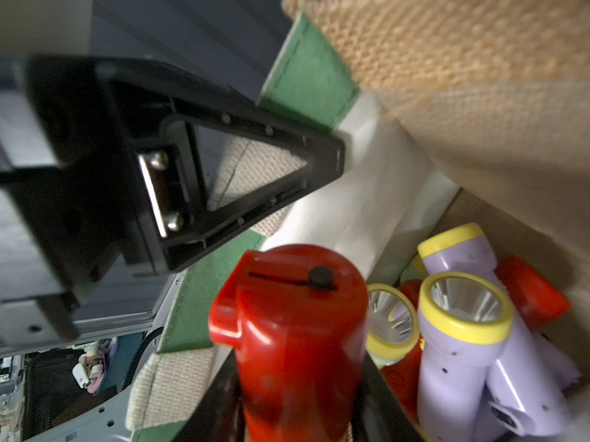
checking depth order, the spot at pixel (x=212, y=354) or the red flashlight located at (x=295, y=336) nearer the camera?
red flashlight located at (x=295, y=336)

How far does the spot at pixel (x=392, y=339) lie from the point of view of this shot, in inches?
6.6

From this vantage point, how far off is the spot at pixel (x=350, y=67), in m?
0.081

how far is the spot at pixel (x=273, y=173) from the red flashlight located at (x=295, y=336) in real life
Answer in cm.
6.0

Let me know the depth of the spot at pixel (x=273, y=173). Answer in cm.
9.8

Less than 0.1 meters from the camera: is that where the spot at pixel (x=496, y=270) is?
no

